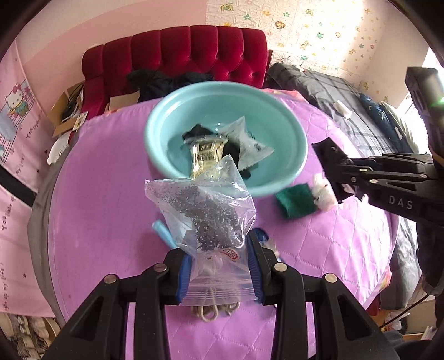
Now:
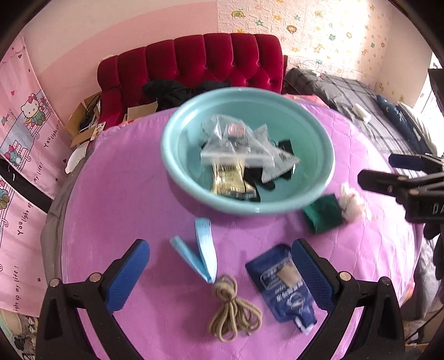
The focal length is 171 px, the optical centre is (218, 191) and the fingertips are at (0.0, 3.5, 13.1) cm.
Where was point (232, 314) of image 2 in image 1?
[212, 296]
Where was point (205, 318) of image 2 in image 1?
[187, 300]
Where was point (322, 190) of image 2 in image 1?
[294, 178]
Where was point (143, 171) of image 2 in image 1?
[125, 160]
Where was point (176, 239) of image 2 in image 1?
[158, 223]
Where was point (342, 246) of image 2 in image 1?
[314, 232]
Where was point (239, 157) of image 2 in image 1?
[217, 147]
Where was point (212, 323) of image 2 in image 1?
[194, 303]
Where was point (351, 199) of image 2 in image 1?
[323, 189]
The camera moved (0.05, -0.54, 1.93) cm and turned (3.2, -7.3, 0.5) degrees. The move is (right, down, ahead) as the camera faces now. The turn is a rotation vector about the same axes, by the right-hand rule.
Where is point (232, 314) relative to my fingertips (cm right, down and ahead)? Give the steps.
In image 1: (212, 296)
Lens distortion: too large to triangulate
Depth ≈ 17.9 cm
Right of the camera ≈ 1.8 cm
Down from the camera ≈ 16.0 cm
Offset = (right, down, depth) - fingertips = (1.8, 16.0, 17.9) - (0.0, 3.5, 13.1) = (1.8, 12.5, 4.8) cm
Would the fingertips close on that exact spot? no
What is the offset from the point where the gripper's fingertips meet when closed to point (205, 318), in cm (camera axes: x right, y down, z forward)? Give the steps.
In image 1: (187, 300)
Lens distortion: too large to triangulate
Depth ≈ 19.6 cm
Right of the camera ≈ -2.0 cm
Down from the camera ≈ 18.4 cm
Offset = (right, down, depth) - fingertips = (-2.0, 18.4, 19.6) - (0.0, 3.5, 13.1) = (-2.0, 14.9, 6.5) cm
Would the fingertips close on that exact spot? no
